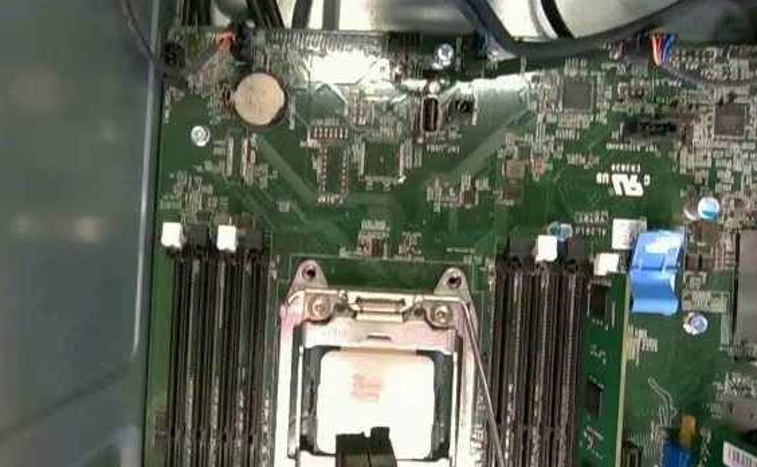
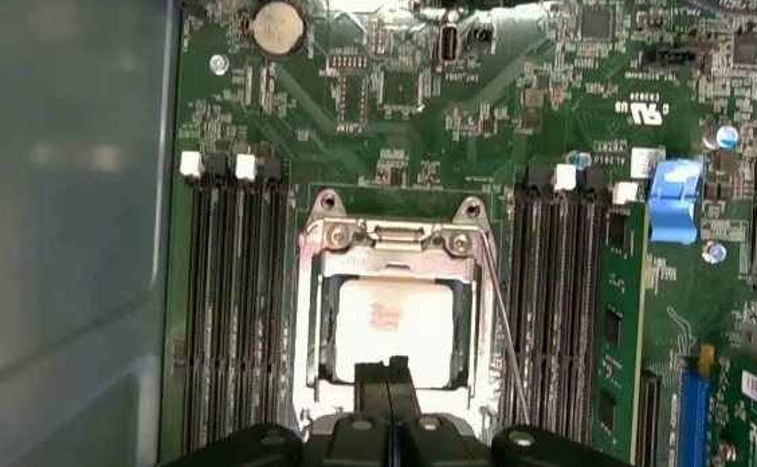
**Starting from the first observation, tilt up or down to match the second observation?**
down

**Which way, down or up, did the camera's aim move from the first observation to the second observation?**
down

